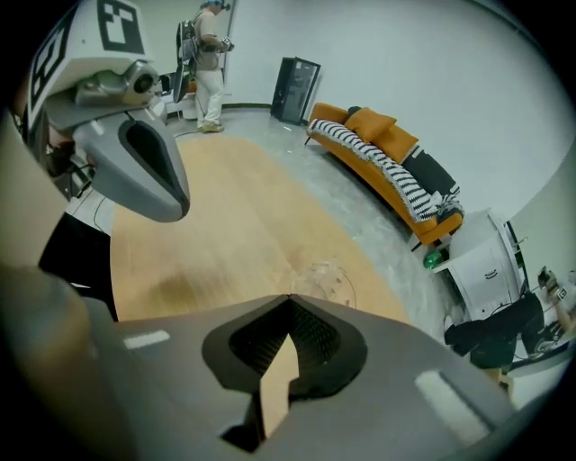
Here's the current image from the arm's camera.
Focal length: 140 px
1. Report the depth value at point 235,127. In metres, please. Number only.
1.664
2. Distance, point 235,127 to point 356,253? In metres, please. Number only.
2.282
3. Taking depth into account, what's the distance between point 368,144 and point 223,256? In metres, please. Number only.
1.522
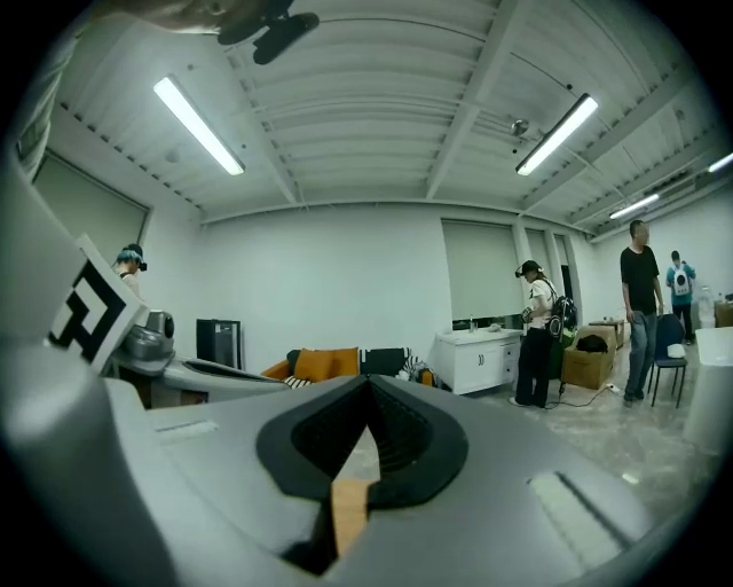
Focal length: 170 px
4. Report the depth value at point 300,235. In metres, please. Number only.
2.076
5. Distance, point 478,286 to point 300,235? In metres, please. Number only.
2.287
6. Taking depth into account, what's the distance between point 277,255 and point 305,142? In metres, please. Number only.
1.355
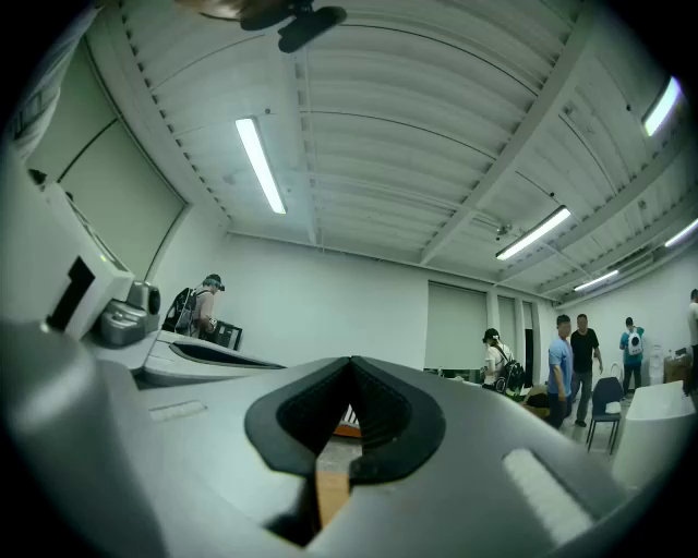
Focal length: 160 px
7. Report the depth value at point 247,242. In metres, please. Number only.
2.728
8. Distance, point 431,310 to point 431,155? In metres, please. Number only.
1.932
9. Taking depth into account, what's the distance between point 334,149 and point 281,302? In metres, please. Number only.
2.113
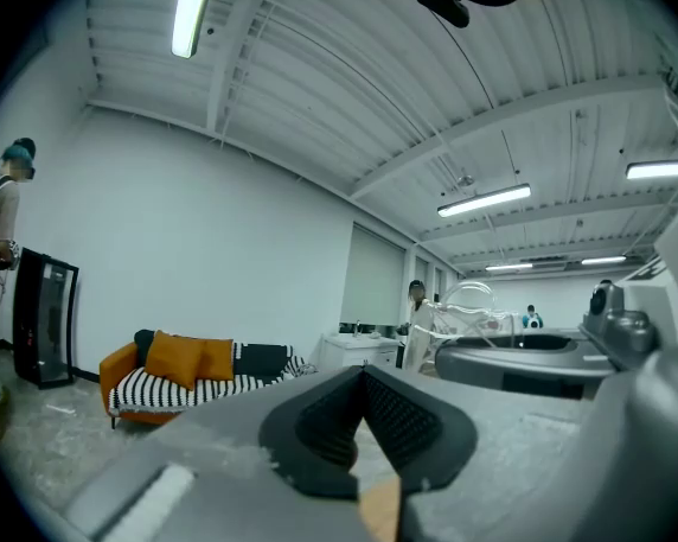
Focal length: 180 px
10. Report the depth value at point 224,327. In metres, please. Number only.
1.626
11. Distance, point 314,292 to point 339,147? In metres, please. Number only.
1.607
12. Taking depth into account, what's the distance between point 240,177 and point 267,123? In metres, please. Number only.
0.678
